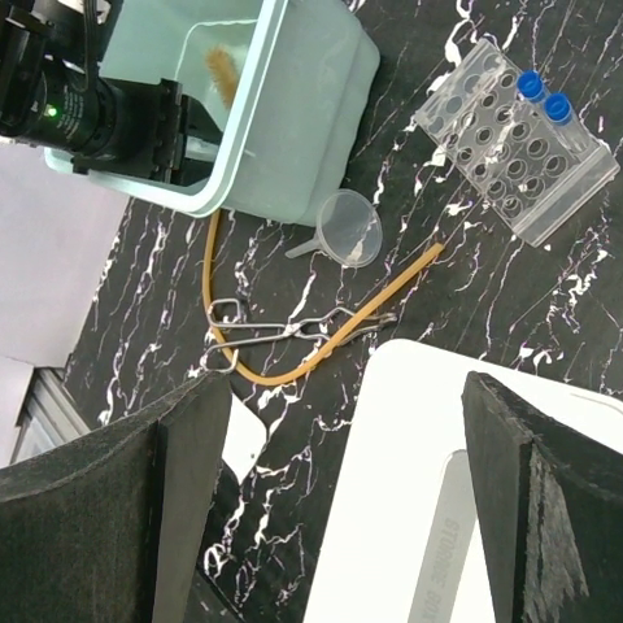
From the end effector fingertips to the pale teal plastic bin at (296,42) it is 33.1 centimetres.
